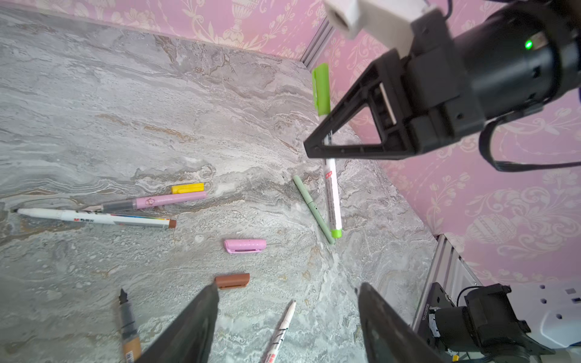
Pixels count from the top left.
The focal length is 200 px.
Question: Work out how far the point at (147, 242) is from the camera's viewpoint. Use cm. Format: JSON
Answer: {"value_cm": 23.1}

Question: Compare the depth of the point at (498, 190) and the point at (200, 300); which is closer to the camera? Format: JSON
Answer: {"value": "point at (200, 300)"}

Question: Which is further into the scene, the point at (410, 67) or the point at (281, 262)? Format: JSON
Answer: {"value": "point at (281, 262)"}

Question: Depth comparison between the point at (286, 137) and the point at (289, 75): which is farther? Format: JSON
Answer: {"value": "point at (289, 75)"}

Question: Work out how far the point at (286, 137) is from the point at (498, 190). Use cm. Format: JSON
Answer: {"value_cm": 56.5}

